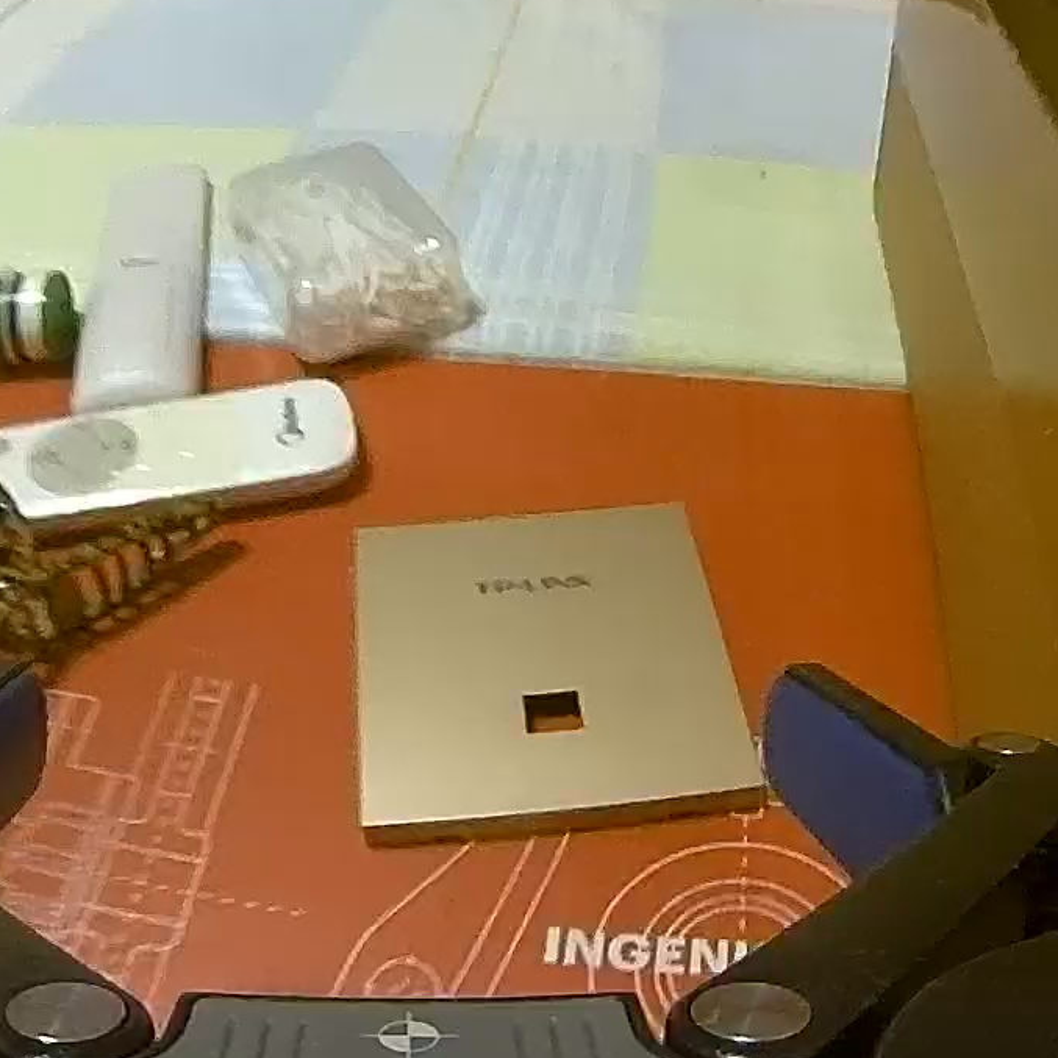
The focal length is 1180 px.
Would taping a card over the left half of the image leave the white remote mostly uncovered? no
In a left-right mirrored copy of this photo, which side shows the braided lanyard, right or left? right
